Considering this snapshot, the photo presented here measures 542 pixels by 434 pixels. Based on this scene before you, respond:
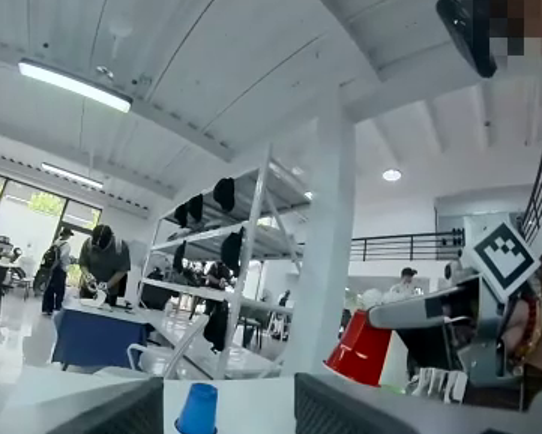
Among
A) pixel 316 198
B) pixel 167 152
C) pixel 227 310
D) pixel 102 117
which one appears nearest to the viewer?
pixel 227 310

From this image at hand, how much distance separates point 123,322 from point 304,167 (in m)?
2.768

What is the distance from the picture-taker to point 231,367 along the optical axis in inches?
43.03

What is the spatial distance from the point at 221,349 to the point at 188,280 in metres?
1.378

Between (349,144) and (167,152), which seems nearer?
(349,144)

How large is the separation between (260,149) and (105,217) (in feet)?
12.187

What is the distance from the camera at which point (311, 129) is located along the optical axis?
2409 mm

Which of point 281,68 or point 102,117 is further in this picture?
point 102,117

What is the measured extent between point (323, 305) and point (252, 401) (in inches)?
35.90

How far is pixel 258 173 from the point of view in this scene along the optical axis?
1.504m

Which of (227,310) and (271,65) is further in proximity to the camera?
(271,65)

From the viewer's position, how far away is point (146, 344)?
142.5 cm

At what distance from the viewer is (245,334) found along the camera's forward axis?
3.431 m

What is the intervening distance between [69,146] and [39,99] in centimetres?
115.8

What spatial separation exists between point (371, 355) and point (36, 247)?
5.574 m

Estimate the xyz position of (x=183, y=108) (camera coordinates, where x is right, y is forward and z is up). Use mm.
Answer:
(-928, 2403, 1262)

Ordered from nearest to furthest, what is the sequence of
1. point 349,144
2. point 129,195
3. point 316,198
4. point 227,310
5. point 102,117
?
point 227,310, point 316,198, point 349,144, point 102,117, point 129,195

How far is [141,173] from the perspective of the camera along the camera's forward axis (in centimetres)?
385.1

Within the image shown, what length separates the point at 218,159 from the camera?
314.9 cm

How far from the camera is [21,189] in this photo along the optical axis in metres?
3.069

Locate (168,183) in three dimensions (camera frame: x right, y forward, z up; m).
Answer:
(-1.947, 4.157, 0.703)

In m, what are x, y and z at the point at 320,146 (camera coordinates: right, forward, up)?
(0.393, 1.824, 0.558)

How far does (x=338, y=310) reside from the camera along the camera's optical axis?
135.9 cm
